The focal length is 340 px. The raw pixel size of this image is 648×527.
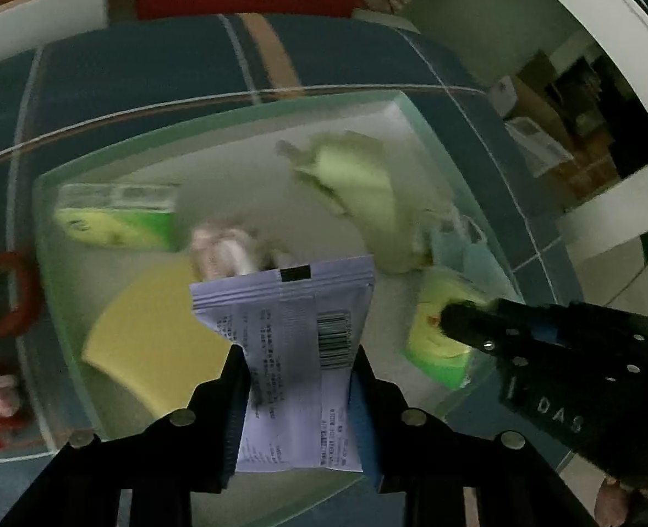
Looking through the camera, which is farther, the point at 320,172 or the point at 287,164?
the point at 287,164

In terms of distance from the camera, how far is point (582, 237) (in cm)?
43.3

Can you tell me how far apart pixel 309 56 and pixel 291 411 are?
31.7cm

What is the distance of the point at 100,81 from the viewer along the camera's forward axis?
0.682ft

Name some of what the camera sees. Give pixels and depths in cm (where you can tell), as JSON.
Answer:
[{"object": "pale sachet", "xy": [295, 330], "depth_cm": 10.6}, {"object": "striped blue cloth", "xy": [163, 66], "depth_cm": 23.4}, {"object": "red ring", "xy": [1, 294]}, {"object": "shallow tray", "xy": [217, 121], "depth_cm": 20.0}]

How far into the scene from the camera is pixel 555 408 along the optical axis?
0.282 feet

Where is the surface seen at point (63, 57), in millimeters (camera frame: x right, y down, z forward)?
(-239, -198, 203)

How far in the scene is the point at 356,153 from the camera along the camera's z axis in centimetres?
18.4

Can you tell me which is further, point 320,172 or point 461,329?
point 320,172

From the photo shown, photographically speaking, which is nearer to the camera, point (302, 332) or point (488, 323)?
point (302, 332)

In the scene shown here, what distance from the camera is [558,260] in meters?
0.330

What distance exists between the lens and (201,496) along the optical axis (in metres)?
0.150

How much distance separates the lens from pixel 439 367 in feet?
0.625

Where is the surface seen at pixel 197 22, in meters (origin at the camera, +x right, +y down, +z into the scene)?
(-0.124, -0.253, 0.269)

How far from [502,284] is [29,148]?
14.96 inches

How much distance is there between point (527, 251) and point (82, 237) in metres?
0.372

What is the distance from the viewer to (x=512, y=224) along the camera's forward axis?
306 mm

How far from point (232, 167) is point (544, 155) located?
2.247 ft
